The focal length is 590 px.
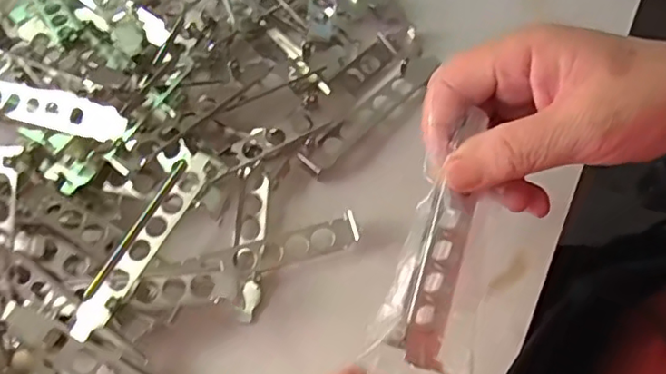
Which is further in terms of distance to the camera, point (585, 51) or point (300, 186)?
point (300, 186)

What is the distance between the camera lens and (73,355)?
0.313 m

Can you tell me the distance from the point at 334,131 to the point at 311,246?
0.078 metres

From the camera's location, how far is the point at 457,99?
0.280 metres

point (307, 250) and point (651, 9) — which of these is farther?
point (651, 9)

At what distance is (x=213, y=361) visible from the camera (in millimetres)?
325

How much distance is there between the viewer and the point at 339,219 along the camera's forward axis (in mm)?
344

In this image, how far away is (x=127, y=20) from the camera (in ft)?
1.308

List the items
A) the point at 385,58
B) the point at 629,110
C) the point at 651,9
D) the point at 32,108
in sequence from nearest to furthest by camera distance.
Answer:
the point at 629,110, the point at 32,108, the point at 385,58, the point at 651,9

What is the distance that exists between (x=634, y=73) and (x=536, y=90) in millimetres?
41

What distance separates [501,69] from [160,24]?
0.775ft

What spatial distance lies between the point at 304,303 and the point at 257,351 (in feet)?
0.122

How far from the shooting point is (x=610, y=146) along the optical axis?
25.2 centimetres

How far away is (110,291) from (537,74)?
243 millimetres

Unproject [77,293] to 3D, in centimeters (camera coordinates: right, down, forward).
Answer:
(-13.9, 5.8, 32.1)

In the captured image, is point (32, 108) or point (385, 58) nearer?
point (32, 108)

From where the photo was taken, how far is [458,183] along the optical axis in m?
0.273

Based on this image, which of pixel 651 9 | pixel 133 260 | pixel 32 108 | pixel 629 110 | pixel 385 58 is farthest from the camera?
pixel 651 9

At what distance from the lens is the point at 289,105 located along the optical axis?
0.381m

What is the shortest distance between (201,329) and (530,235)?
0.193 metres

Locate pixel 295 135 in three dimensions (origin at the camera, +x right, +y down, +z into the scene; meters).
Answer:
(-0.023, -0.032, 0.364)

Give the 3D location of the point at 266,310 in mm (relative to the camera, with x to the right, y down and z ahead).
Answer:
(-38, 71, 336)

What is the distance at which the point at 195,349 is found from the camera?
32.4 cm
